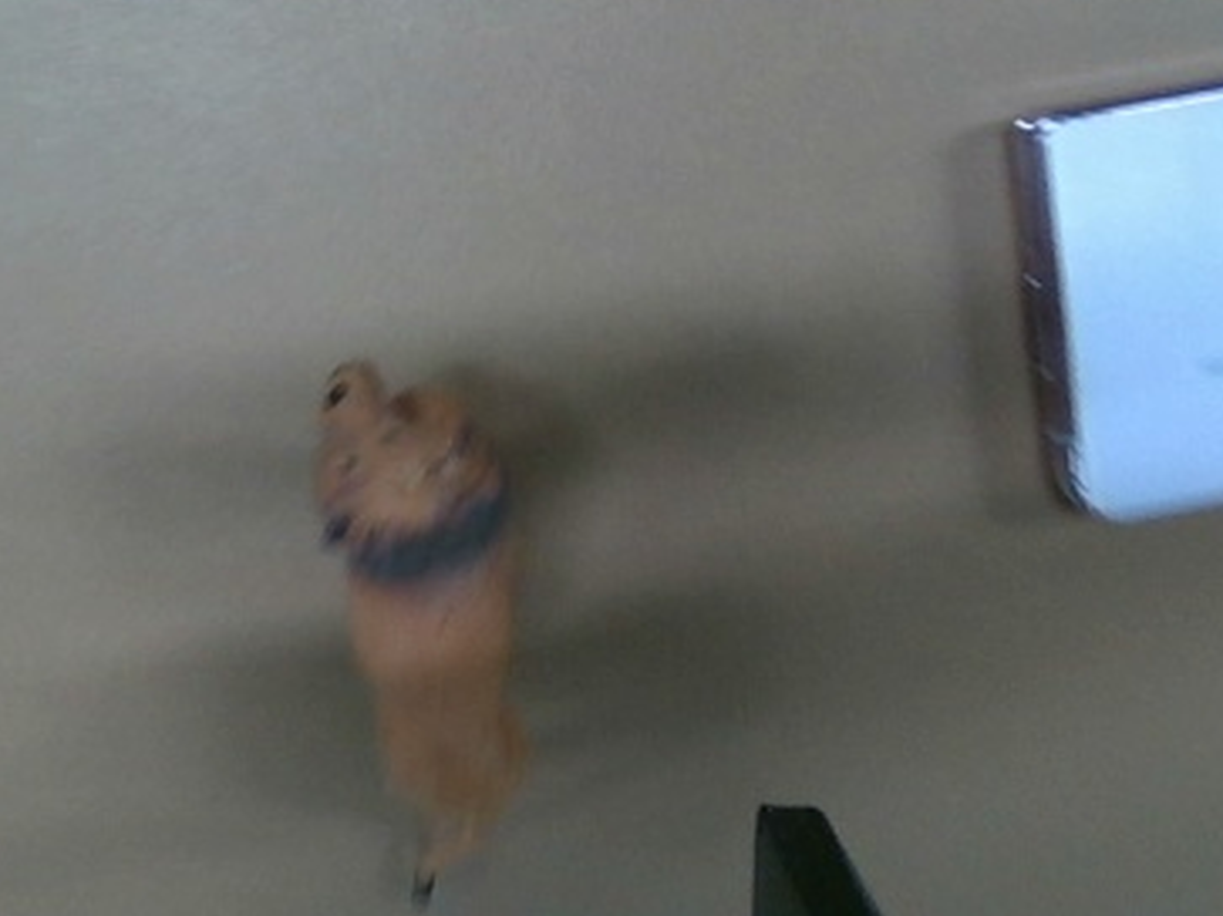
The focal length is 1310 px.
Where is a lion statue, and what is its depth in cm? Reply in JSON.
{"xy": [429, 617], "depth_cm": 22.7}
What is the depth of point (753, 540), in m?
0.281
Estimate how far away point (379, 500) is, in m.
0.216
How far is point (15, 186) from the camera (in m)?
0.265
